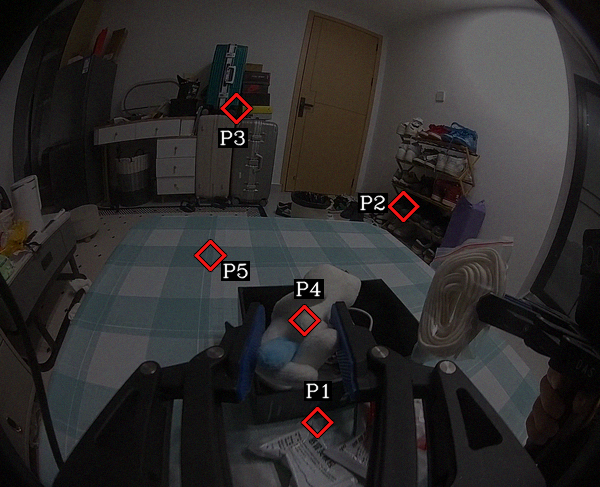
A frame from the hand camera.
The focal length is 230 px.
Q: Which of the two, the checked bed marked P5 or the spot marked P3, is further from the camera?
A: the spot marked P3
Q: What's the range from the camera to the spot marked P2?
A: 173.3 centimetres
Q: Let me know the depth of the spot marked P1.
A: 17.2 centimetres
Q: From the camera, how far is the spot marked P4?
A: 10.5 centimetres
